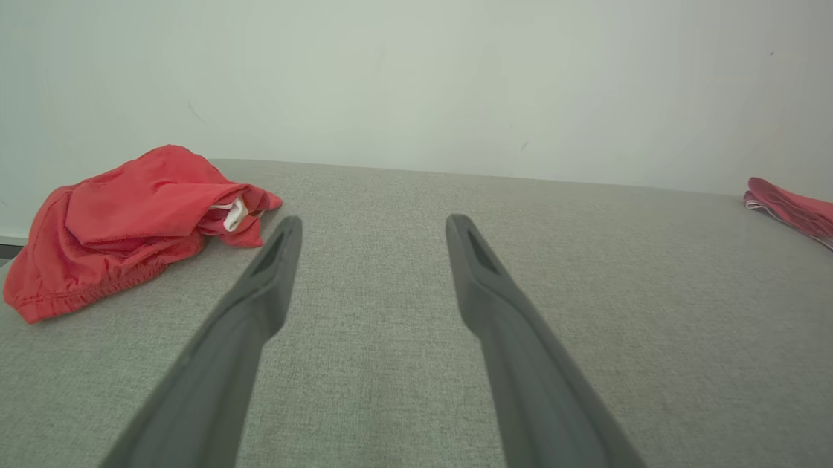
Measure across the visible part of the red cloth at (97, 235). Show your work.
True size: about 17.9 cm
Edge pixels: (11, 266), (244, 184)
Size in pixels = sqrt((244 - 11)^2 + (266 - 184)^2) = 247 px
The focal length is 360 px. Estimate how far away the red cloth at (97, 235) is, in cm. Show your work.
Depth = focal length * true size / size in pixels = 360 * 17.9 / 247 = 26.1 cm
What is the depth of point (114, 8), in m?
0.552
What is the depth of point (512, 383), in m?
0.066
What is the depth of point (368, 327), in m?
0.243
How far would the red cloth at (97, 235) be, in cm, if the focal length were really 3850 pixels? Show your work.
Depth = focal length * true size / size in pixels = 3850 * 17.9 / 247 = 279.0 cm
